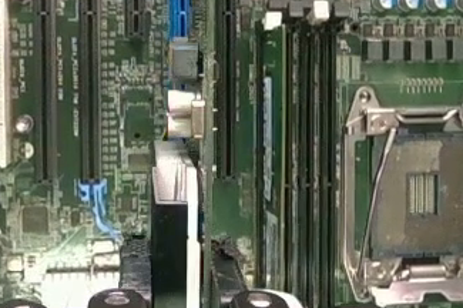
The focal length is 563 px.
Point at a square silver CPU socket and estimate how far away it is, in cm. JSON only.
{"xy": [423, 197], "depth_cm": 26.5}
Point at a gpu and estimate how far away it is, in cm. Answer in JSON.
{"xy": [174, 302], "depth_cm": 12.8}
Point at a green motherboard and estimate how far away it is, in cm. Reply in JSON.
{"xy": [123, 117], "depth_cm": 25.7}
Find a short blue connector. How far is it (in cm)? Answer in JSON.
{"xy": [178, 11], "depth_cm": 24.9}
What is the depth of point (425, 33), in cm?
26.4
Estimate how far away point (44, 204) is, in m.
0.255
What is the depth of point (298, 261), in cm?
26.2
